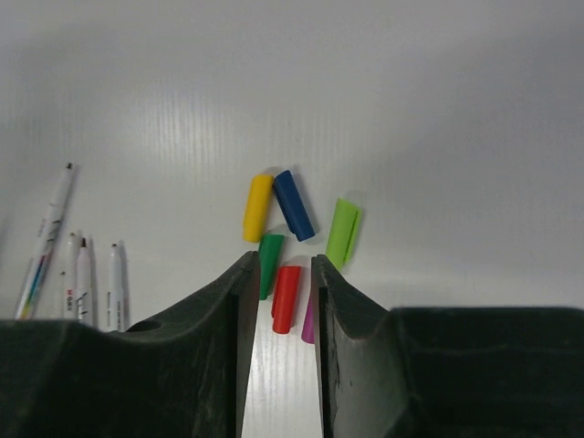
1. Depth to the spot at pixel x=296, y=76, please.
21.7cm
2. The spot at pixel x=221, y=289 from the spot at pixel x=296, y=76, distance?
15.8cm
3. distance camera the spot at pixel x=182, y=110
23.6cm
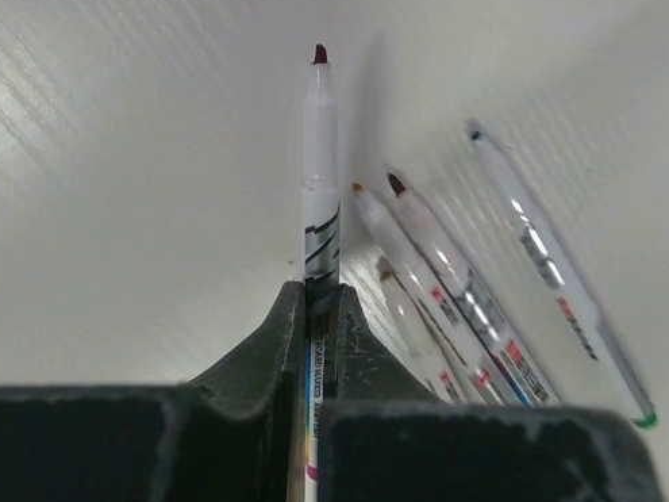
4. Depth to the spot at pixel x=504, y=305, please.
17.5cm
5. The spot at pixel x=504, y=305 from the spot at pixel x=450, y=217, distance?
3.8cm
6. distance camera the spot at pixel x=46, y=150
14.5cm
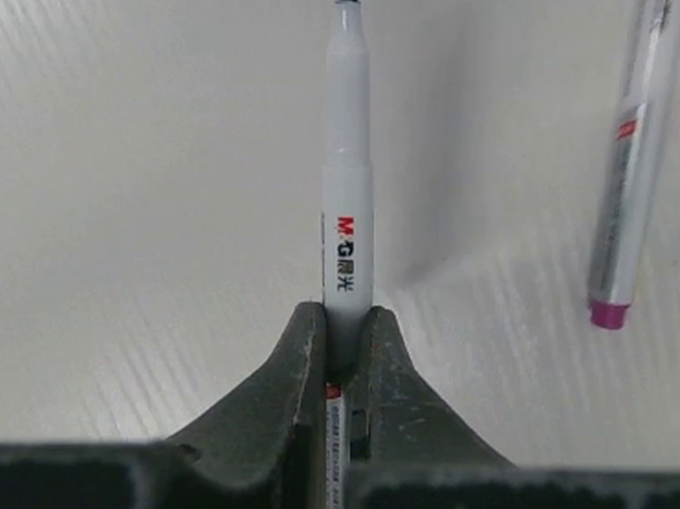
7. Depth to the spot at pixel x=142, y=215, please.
18.1cm
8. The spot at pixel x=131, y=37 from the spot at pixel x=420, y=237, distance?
8.4cm
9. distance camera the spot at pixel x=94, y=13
16.8cm
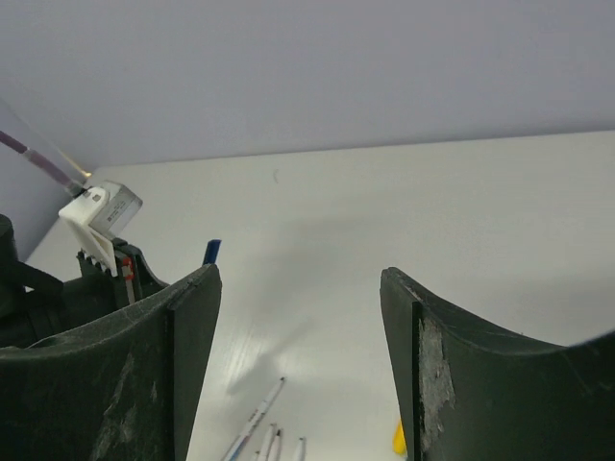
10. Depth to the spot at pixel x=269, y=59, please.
55.7cm
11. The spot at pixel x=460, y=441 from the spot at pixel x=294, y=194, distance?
56.2cm
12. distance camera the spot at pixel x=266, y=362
45.8cm
